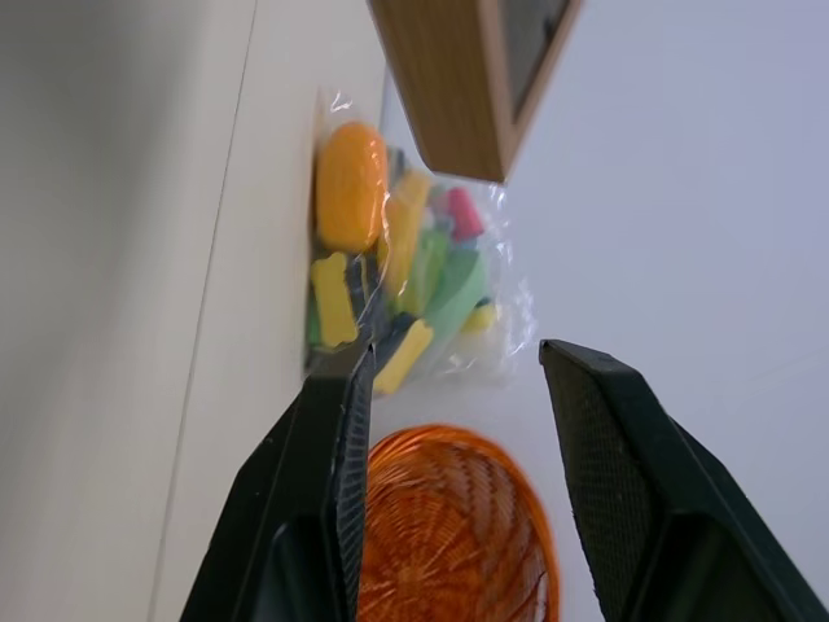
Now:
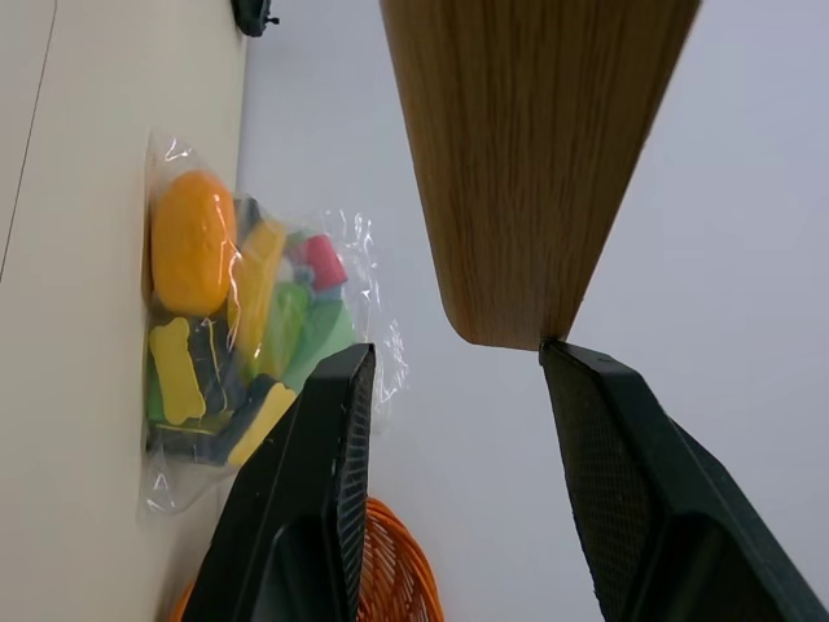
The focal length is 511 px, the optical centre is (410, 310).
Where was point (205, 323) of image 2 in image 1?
[358, 259]
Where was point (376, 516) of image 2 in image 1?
[497, 463]
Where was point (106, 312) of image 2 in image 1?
[282, 240]
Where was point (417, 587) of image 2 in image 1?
[533, 537]
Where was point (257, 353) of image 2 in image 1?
[401, 291]
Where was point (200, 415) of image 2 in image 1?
[352, 340]
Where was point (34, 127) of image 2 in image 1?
[241, 73]
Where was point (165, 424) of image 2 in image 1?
[321, 346]
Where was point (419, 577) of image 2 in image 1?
[534, 527]
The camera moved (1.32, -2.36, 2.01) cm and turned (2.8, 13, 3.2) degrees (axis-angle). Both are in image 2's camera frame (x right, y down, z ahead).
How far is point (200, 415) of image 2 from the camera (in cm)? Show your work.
In image 1: (352, 340)
Lens distortion: small
Corrected for the turn = (352, 340) rotated by (-2.8, -13, -3.2) degrees = (231, 374)
Parallax in y = 374 − 415 = -41 px
Pixels from centre = 374 − 310 = 64 px
Depth = (focal length × move down − pixels from centre × move ahead) ÷ parallax = (511 × (-2.36) − 64 × 2.01) ÷ (-41) = (-1205.96 − 128.64) ÷ (-41) = -1334.6 ÷ (-41) = 32.6 cm
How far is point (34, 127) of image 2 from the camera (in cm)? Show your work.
In image 1: (241, 73)
Lens distortion: too large to triangulate
Depth ≈ 21.3 cm
